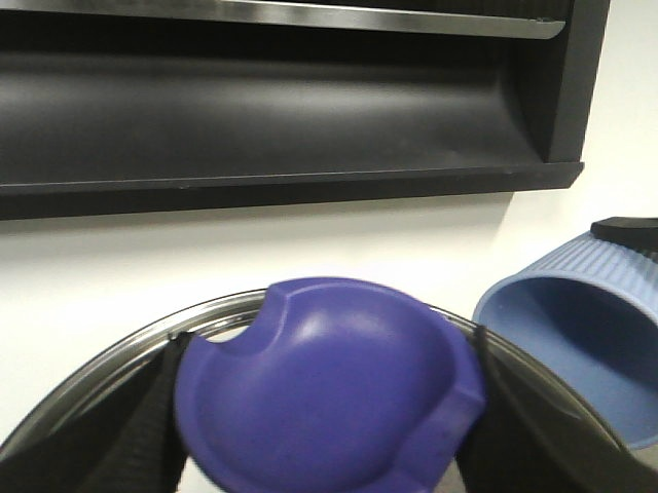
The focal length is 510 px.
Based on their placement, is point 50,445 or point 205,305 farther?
point 205,305

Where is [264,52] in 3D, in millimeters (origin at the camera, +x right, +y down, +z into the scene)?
(-47, -126, 371)

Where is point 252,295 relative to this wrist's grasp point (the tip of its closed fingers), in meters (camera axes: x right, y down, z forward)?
(-0.026, -0.010, 0.055)

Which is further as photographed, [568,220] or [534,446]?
[568,220]

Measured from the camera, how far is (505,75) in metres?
0.429

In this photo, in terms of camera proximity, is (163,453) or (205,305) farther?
(205,305)

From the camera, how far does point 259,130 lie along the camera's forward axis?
36.1 cm

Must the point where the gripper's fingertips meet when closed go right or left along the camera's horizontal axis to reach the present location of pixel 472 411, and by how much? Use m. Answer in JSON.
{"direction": "right", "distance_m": 0.027}

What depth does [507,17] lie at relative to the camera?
14.01 inches

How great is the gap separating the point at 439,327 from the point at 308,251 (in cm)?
32.3

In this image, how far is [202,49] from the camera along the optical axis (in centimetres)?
35.7

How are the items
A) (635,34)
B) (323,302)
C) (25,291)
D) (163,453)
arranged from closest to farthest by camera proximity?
(163,453)
(323,302)
(25,291)
(635,34)

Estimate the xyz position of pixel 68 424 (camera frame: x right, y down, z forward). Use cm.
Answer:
(-3.7, 2.8, 7.3)

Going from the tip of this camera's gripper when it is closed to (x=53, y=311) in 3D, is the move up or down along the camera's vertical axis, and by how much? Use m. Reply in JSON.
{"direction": "down", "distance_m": 0.030}

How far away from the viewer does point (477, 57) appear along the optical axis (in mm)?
422

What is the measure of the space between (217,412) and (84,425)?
0.027 m

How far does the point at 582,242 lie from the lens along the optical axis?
22.5cm

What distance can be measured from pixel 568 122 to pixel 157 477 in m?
0.397

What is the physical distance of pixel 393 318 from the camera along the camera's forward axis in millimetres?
117

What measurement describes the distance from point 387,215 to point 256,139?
0.144 meters

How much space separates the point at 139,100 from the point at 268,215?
13.1 centimetres

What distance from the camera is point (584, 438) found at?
75 mm

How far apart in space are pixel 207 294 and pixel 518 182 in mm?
265

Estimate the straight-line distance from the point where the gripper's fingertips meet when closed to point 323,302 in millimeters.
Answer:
15

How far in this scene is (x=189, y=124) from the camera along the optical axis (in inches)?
13.66

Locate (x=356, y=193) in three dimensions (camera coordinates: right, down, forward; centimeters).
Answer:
(1.9, -2.4, 36.8)

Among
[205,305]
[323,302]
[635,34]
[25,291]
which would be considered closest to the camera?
[323,302]
